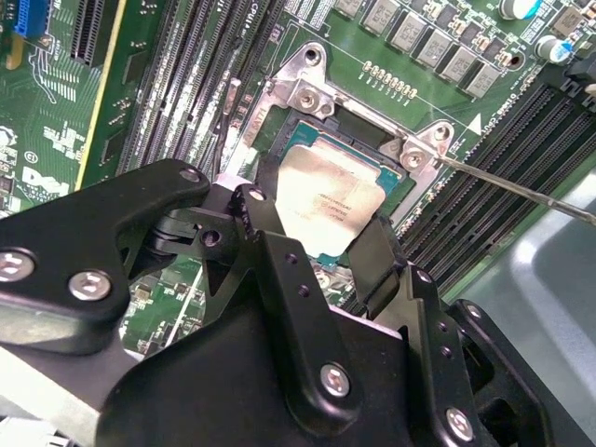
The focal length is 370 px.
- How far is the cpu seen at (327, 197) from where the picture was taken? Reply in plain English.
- The depth is 14.9 centimetres.
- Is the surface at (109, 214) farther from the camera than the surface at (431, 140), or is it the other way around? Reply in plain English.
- The surface at (431, 140), by depth.
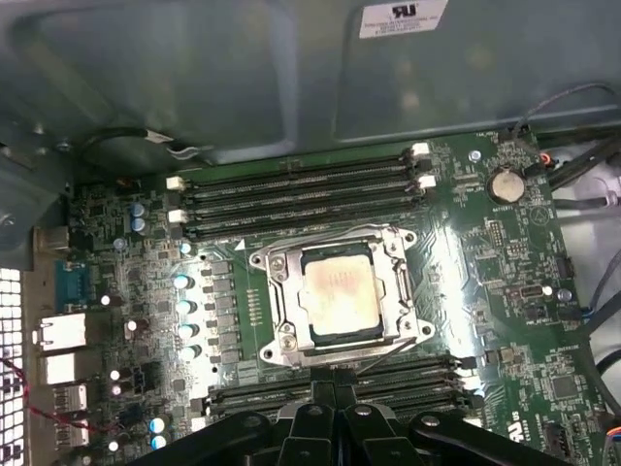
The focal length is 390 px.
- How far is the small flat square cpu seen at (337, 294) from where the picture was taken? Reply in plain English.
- The depth is 22.6 centimetres.
